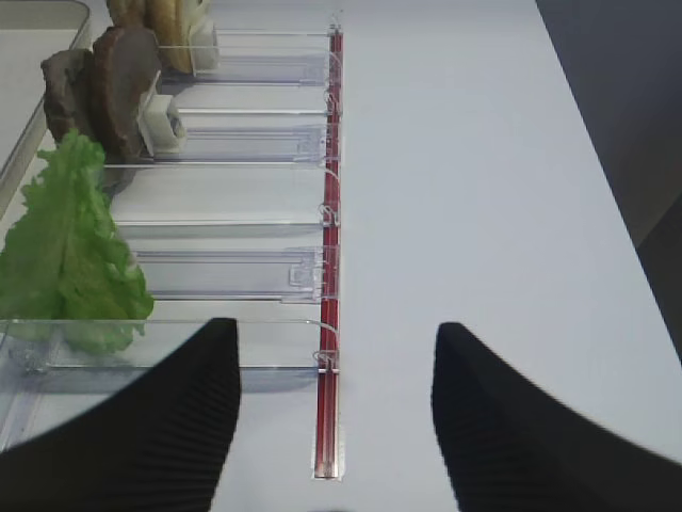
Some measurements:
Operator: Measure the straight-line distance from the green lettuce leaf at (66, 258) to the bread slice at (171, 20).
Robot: Close to 20.4 cm.
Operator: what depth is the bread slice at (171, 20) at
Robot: Looks like 38.5 cm.
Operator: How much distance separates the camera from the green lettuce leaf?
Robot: It's about 27.3 cm away.
